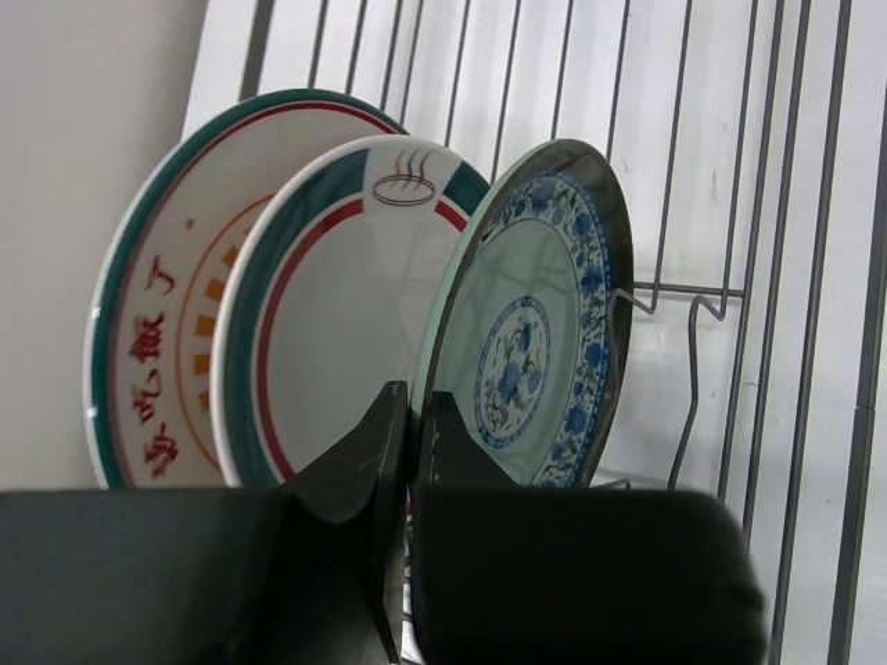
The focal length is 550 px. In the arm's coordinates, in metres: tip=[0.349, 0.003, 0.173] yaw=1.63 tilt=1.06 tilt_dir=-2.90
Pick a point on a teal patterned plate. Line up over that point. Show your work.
Teal patterned plate: at (519, 345)
Where the gripper would land: (520, 409)
Error right in the image ≈ 0.019 m
Error up in the image ≈ 0.021 m
Image right, in the arm's axes = (cos(yaw), sin(yaw)) = (cos(1.63), sin(1.63)) = (-0.059, 0.998)
Image up, in the arm's axes = (-sin(yaw), cos(yaw)) = (-0.998, -0.059)
Move = error right * image right + error up * image up = 0.019 * (-0.059, 0.998) + 0.021 * (-0.998, -0.059) = (-0.022, 0.018) m
Goal = tip + move = (0.349, 0.003) + (-0.022, 0.018) = (0.327, 0.021) m
Distance to move = sqrt((-0.022)^2 + 0.018^2) = 0.028 m
Already lined up (within 0.02 m)? 0.028 >= 0.02, so no
